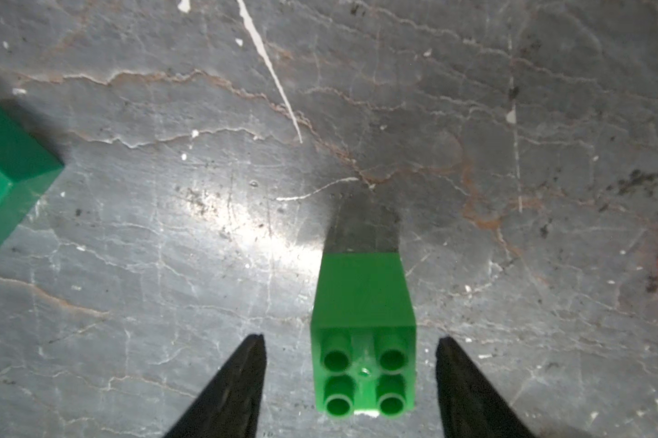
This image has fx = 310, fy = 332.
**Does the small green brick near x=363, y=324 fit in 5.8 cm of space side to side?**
Yep

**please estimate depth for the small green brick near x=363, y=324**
9.0 cm

